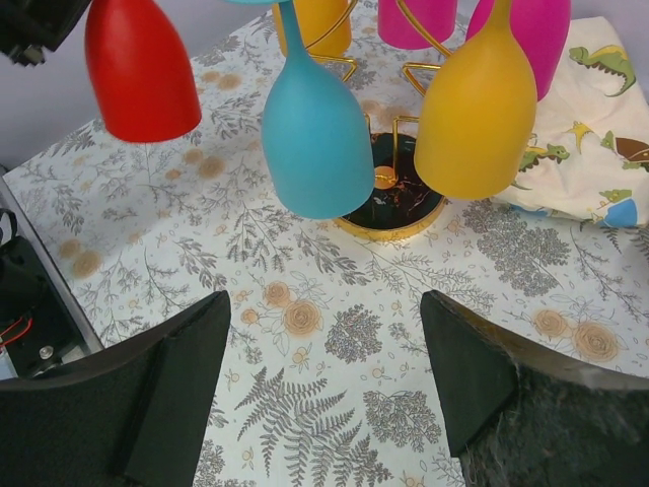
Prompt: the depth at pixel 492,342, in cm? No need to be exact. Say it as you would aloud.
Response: Nine centimetres

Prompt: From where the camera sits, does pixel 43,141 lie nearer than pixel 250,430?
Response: No

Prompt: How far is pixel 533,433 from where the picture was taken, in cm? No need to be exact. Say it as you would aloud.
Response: Seven centimetres

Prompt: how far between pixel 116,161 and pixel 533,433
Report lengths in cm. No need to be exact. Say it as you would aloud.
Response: Sixty-four centimetres

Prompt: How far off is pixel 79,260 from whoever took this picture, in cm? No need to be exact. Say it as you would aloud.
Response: Fifty centimetres

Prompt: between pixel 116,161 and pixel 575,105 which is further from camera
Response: Pixel 116,161

